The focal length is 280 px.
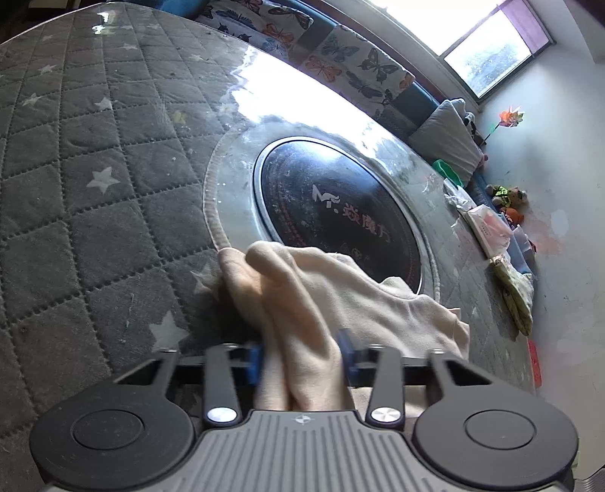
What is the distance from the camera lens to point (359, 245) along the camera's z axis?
28.5 centimetres

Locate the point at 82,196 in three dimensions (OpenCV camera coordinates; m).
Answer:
(-0.149, -0.047, 0.141)

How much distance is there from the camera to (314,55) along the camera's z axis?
1340mm

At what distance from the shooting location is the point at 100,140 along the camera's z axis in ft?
0.537

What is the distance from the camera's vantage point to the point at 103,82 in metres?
0.186

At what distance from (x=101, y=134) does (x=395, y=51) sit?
7.717ft

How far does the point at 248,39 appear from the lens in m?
1.120

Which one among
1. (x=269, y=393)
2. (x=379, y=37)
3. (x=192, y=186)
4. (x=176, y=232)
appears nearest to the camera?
(x=269, y=393)

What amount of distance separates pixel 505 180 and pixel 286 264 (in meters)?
2.421

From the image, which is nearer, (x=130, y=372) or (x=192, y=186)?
(x=130, y=372)

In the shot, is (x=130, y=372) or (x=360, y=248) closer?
(x=130, y=372)

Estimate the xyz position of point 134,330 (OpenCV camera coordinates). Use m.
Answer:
(-0.093, 0.035, 0.131)

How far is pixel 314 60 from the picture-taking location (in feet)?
4.430

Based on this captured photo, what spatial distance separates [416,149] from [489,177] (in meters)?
0.821

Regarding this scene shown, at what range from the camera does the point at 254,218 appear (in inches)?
8.74

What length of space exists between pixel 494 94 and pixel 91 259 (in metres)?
3.327

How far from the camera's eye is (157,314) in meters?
0.143
